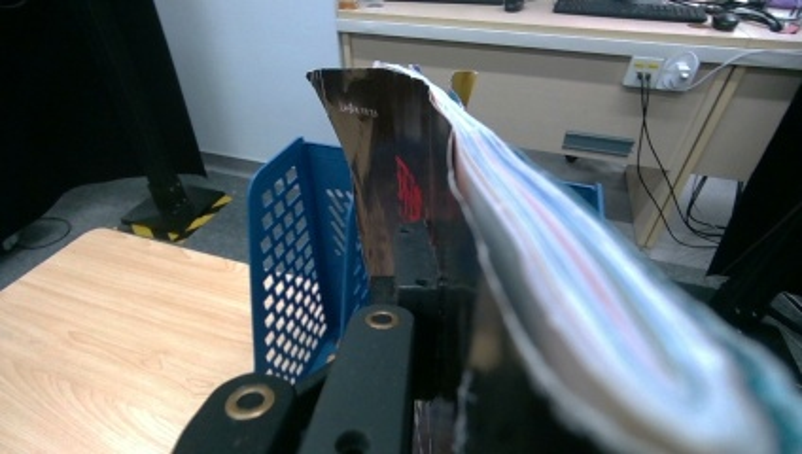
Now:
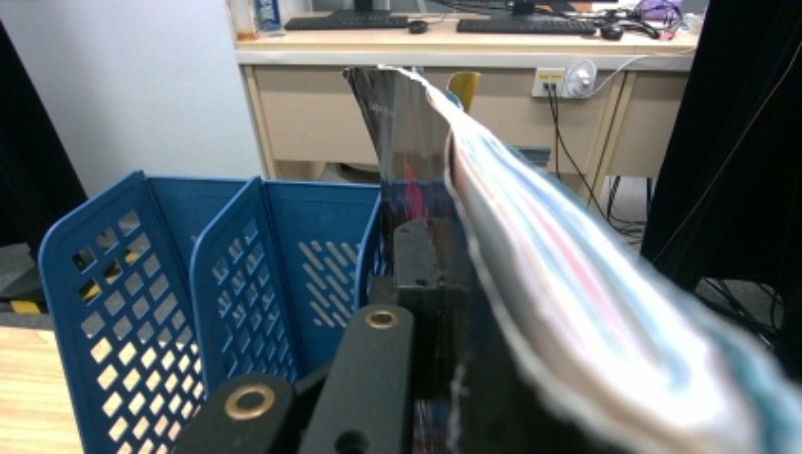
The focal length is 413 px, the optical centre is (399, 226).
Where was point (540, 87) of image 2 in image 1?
[632, 76]
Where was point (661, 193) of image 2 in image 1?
[746, 199]
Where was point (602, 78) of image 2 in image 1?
[704, 71]
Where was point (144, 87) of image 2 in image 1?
[252, 47]
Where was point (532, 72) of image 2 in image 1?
[626, 60]
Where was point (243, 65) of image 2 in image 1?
[341, 32]
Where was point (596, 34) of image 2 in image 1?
[707, 23]
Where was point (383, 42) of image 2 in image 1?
[473, 19]
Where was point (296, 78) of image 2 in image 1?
[388, 48]
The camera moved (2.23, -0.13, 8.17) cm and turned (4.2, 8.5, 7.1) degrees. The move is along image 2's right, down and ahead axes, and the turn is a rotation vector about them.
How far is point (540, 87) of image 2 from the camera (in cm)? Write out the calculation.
Match in image 1: (632, 76)
Lens distortion: small
Corrected for the turn = (632, 76) rotated by (-4.2, -8.5, -7.1) degrees = (536, 96)
Shift in y = 96 - 87 = 9 px, too small to triangulate
Depth ~ 121.3 cm
